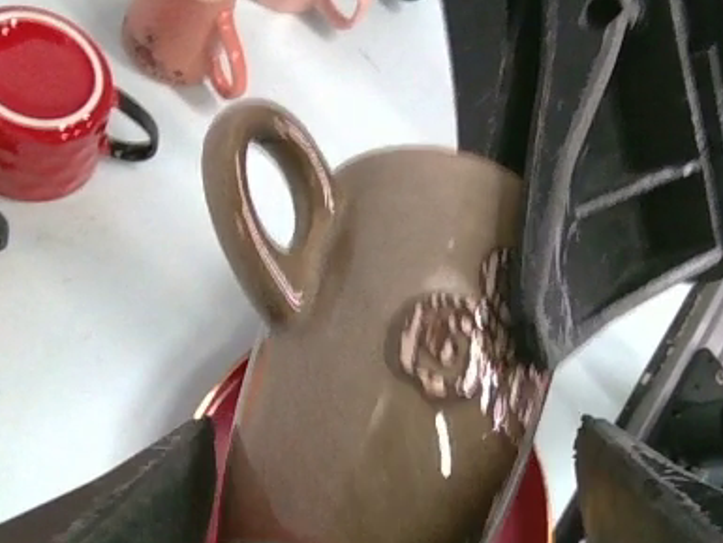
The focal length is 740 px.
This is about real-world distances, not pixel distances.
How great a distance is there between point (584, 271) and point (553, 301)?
0.019 m

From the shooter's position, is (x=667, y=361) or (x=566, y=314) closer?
(x=566, y=314)

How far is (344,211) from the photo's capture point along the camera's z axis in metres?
0.152

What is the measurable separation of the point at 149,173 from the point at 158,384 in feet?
0.482

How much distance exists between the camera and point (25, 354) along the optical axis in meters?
0.450

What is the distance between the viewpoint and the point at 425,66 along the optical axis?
669mm

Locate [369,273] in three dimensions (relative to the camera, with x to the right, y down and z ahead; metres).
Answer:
(0.001, 0.000, 0.139)

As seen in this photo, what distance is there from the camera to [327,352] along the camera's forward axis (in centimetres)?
13.3

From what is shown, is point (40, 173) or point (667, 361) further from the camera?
point (667, 361)

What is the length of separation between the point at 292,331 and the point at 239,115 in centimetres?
4.2

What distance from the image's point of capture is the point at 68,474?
44.0cm

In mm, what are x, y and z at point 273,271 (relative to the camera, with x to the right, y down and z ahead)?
(-16, 0, 136)

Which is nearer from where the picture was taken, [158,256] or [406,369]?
[406,369]

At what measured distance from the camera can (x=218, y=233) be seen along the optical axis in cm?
13.6

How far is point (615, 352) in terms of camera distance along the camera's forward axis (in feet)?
2.227

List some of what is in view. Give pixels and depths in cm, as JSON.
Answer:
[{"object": "brown mug", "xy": [380, 376], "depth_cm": 12.8}]

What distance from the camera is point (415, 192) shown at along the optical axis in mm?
148

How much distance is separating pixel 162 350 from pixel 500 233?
1.254 ft
